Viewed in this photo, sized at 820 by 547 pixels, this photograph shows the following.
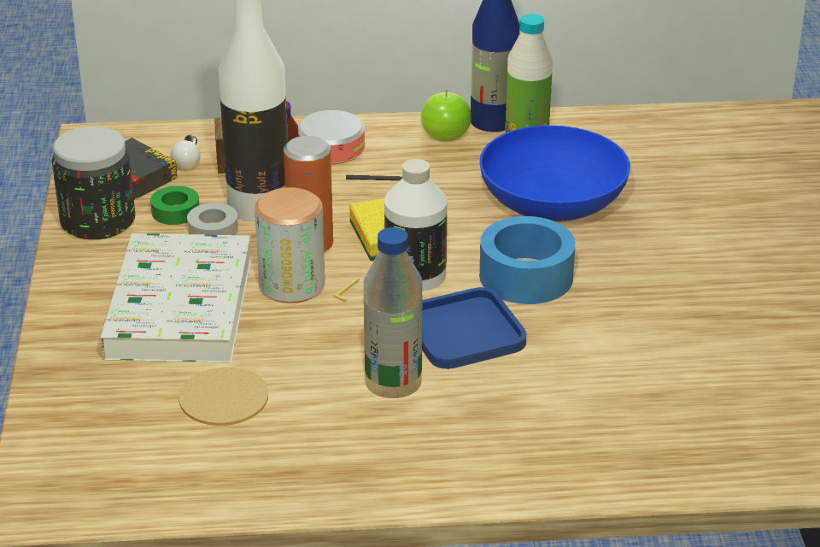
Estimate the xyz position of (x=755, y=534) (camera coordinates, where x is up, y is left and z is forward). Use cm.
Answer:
(-39.9, -52.8, 263.5)

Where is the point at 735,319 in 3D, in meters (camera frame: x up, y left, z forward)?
(-0.050, -0.358, 1.894)

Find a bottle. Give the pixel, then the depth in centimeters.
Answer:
[529,77], 212.4 centimeters

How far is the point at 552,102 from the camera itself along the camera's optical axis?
263.6 cm

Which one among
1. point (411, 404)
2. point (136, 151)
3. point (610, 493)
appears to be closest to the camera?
point (610, 493)

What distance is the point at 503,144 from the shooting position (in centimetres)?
212.0

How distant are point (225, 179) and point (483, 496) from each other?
59.2 cm

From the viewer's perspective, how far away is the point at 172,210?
2.040m

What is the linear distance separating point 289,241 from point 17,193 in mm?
1710

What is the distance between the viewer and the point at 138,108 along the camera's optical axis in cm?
259.1

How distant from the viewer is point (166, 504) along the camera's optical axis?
164.6 centimetres

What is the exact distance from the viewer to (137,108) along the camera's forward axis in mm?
2592

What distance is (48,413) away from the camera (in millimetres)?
1759

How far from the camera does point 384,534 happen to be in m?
1.627

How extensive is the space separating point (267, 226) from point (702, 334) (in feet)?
1.592

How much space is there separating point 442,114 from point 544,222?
0.899 ft

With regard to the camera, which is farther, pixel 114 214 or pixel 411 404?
pixel 114 214
